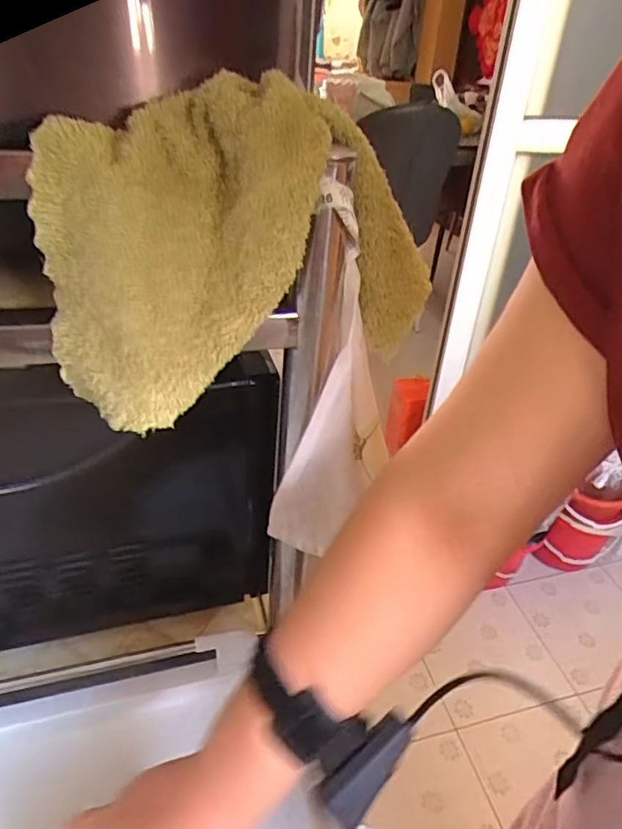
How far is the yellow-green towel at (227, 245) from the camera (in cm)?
27.9
